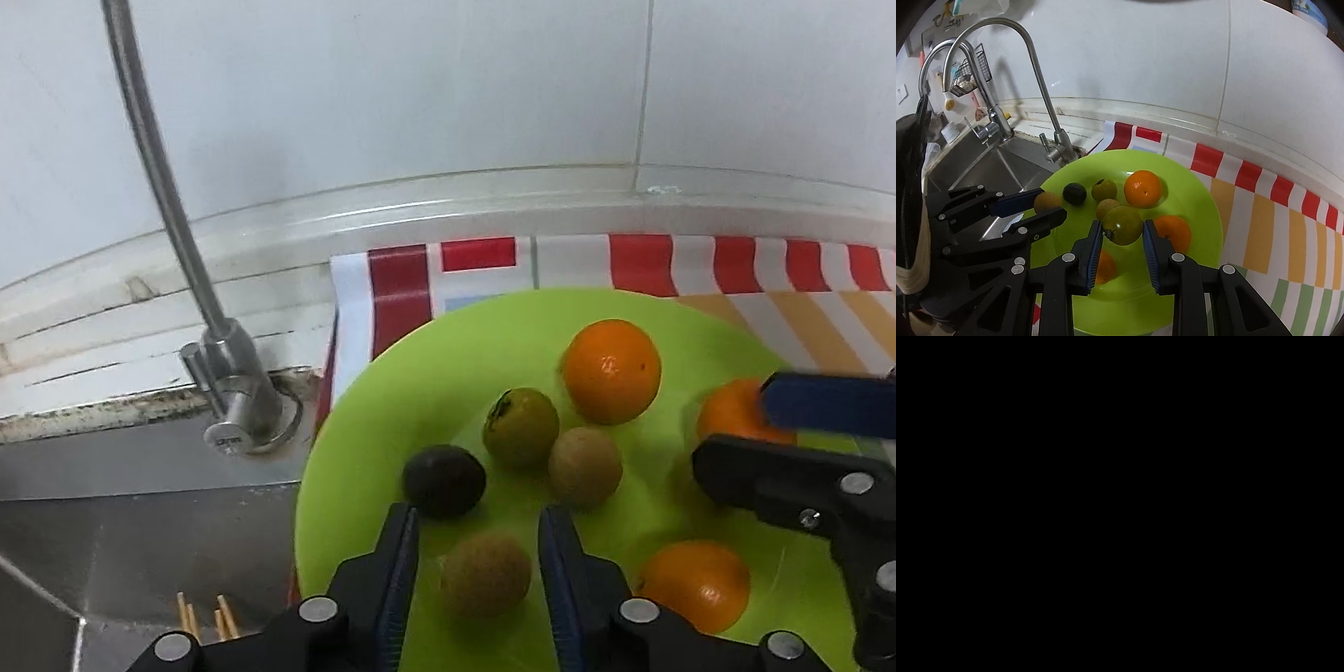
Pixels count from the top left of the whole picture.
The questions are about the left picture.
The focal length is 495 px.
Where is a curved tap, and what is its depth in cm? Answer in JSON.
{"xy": [139, 113], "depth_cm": 11.3}
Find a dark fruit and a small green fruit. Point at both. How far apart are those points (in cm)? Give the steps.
Dark fruit: at (444, 483), depth ≈ 15.6 cm
Small green fruit: at (520, 427), depth ≈ 17.0 cm
Gap in the image plane ≈ 3.1 cm
Depth gap = 17.0 - 15.6 = 1.4 cm
Total distance = √(gap in the image plane² + depth gap²) = √(3.1² + 1.4²) = 3.4 cm
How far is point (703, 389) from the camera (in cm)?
20.2
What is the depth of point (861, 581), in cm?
5.8
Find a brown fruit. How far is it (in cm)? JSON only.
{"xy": [585, 467], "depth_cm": 16.0}
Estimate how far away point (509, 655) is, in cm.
13.4
